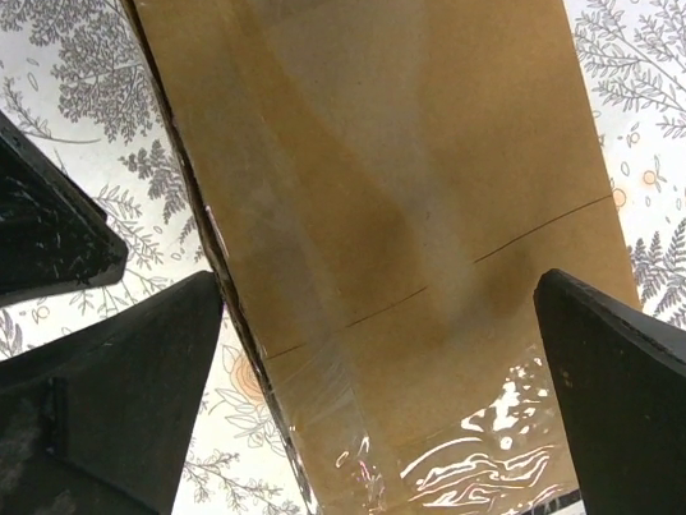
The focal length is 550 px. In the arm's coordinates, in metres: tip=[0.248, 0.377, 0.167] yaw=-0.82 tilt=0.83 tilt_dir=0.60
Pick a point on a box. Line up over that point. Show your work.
Box: at (350, 23)
Spot straight below the gripper: (377, 282)
Offset right in the image ≈ -0.008 m
Offset up in the image ≈ 0.068 m
Image right, in the arm's axes = (cos(yaw), sin(yaw)) = (cos(-0.82), sin(-0.82)) = (0.682, -0.731)
Image up, in the arm's axes = (-sin(yaw), cos(yaw)) = (0.731, 0.682)
Move = offset right × image right + offset up × image up = -0.008 × (0.682, -0.731) + 0.068 × (0.731, 0.682) = (0.044, 0.052) m
Target = tip + move = (0.248, 0.377) + (0.044, 0.052) = (0.292, 0.429) m
Length of the move = √(0.044² + 0.052²) = 0.068 m
Lined up already (within 0.02 m)? 0.068 ≥ 0.02, so no
